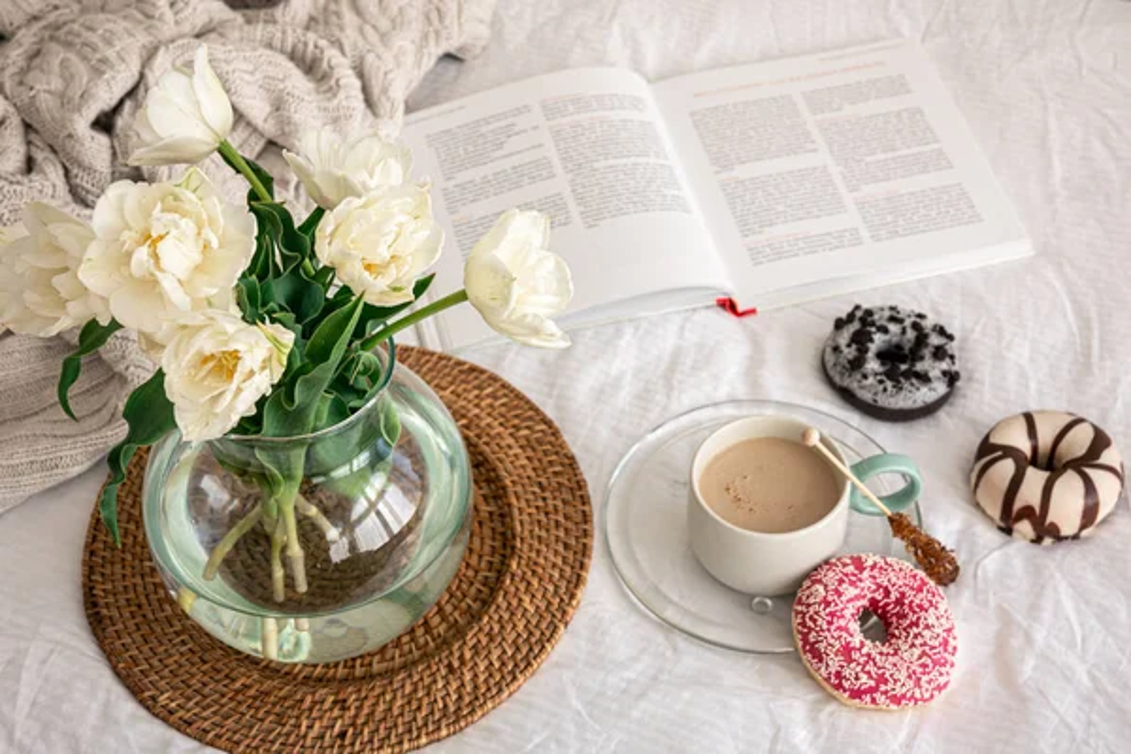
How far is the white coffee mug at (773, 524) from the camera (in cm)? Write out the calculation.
Opposite edges: (687, 496), (918, 496)
True span ≈ 14.3 cm
Span in the image = 918 - 687 = 231 px
Focal length ≈ 1220 px
Distance from the camera = focal length * true span / span in the image = 1220 * 14.3 / 231 = 75.5 cm
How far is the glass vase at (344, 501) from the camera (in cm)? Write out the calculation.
Opposite edges: (159, 573), (472, 476)
True span ≈ 18.6 cm
Span in the image = sqrt((472 - 159)^2 + (573 - 476)^2) = 328 px
Distance from the camera = focal length * true span / span in the image = 1220 * 18.6 / 328 = 69.2 cm
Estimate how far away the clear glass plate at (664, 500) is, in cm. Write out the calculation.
Opposite edges: (602, 522), (921, 522)
True span ≈ 21.5 cm
Span in the image = 921 - 602 = 319 px
Distance from the camera = focal length * true span / span in the image = 1220 * 21.5 / 319 = 82.2 cm
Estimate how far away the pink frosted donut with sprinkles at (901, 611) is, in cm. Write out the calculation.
Opposite edges: (792, 633), (957, 633)
True span ≈ 9.9 cm
Span in the image = 957 - 792 = 165 px
Distance from the camera = focal length * true span / span in the image = 1220 * 9.9 / 165 = 73.2 cm
